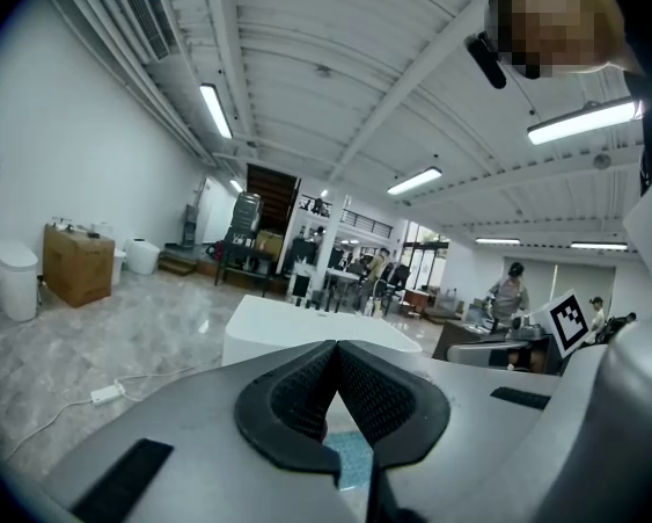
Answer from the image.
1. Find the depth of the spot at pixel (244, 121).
It's about 80.8in away.
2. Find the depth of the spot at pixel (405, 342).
It's about 53.5in away.
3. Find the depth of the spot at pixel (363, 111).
It's about 67.1in away.
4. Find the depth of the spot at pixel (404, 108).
It's about 56.5in away.
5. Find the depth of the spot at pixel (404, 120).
It's about 63.2in away.
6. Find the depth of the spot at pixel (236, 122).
It's about 91.4in away.
